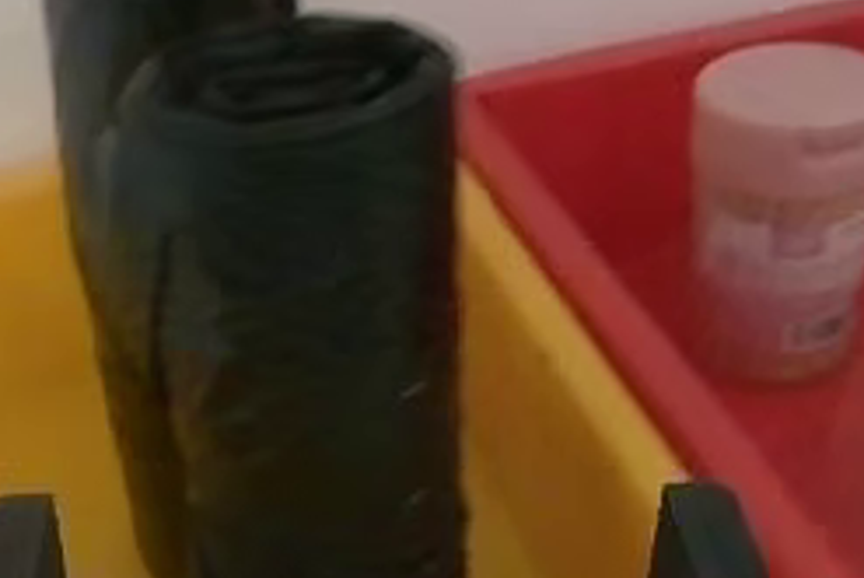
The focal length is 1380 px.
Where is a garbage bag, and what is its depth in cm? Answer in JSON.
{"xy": [278, 152], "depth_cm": 18.6}
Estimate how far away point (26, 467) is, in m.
0.39
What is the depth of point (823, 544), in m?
0.25
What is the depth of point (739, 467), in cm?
26.7
